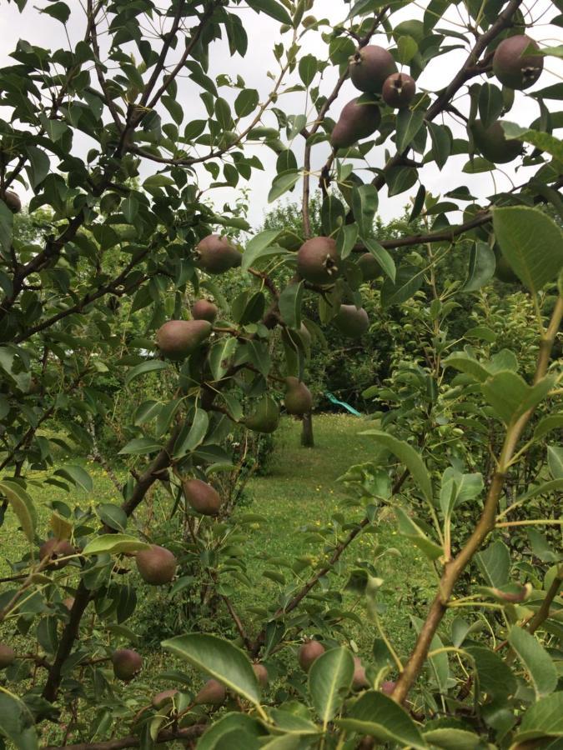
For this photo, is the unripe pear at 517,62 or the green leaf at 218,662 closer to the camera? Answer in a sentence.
Between the unripe pear at 517,62 and the green leaf at 218,662, the lens is nearest to the green leaf.

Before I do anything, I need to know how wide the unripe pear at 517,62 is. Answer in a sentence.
In reality, the unripe pear at 517,62 is 4.5 cm wide.

